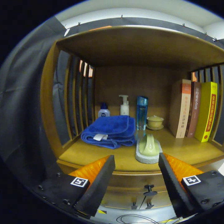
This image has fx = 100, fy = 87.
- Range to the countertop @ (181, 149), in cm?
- 25.4cm
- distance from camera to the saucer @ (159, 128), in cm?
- 43.6cm
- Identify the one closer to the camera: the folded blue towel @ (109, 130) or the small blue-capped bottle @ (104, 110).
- the folded blue towel
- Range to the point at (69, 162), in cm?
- 23.8cm
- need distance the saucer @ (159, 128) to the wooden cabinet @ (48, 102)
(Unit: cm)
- 45.7cm
